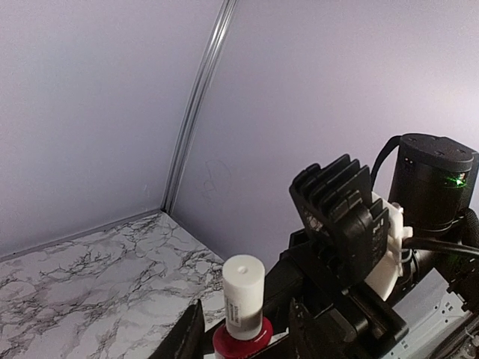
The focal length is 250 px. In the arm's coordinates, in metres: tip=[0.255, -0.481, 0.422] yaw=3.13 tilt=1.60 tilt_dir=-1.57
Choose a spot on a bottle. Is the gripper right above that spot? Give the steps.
Bottle: at (245, 333)
Where the gripper would land: (246, 315)
Error right in the picture ≈ 0.003 m
Error up in the picture ≈ 0.000 m
Picture right, in the arm's axes = (cos(yaw), sin(yaw)) = (cos(3.13), sin(3.13)) = (-1.000, 0.012)
Picture up, in the arm's axes = (-sin(yaw), cos(yaw)) = (-0.012, -1.000)
Move = error right · picture right + error up · picture up = 0.003 · (-1.000, 0.012) + 0.000 · (-0.012, -1.000) = (-0.003, 0.000) m
New position = tip + move = (0.255, -0.481) + (-0.003, 0.000) = (0.252, -0.481) m
Distance to move = √((-0.003)² + 0.000²) = 0.003 m
Lined up (within 0.02 m)? 0.003 < 0.02, so yes
